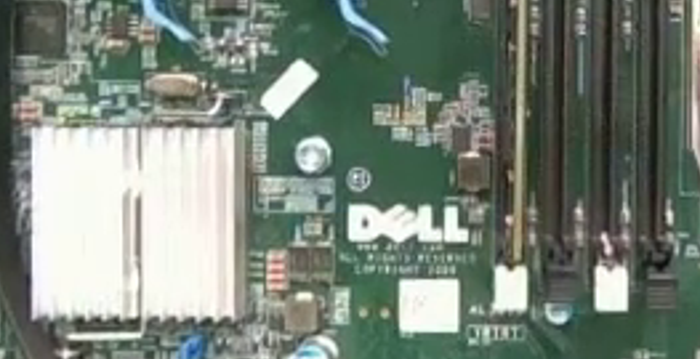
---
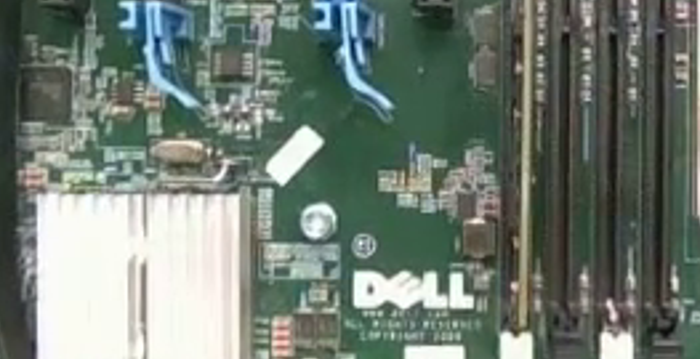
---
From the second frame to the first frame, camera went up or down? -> Down.
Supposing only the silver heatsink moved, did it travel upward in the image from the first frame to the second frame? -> No.
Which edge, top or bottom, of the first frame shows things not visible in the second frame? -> Bottom.
